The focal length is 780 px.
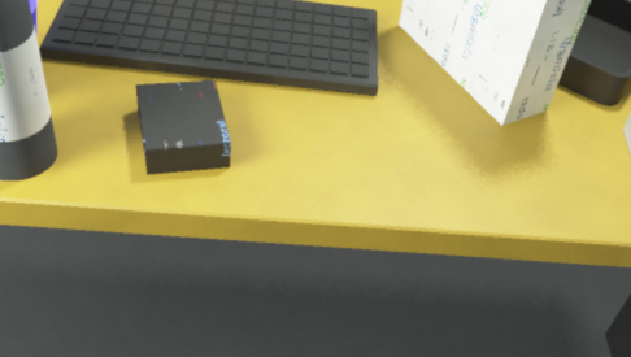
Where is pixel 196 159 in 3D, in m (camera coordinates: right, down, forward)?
(-0.093, -0.015, 0.621)

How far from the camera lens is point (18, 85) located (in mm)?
551

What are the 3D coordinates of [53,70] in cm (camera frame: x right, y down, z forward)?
(-22.8, -9.4, 70.3)

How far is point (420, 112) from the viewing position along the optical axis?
715 mm

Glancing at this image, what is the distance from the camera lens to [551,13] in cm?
63.6

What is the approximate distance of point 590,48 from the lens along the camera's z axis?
81.8 cm

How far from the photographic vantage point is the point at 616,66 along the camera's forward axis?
798 mm

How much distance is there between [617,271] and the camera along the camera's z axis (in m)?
1.845

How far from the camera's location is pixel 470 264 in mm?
1818

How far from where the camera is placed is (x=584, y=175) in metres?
0.674

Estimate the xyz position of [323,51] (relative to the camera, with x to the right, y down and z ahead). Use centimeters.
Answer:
(0.9, -11.9, 73.8)

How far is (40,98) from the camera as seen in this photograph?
0.577 metres
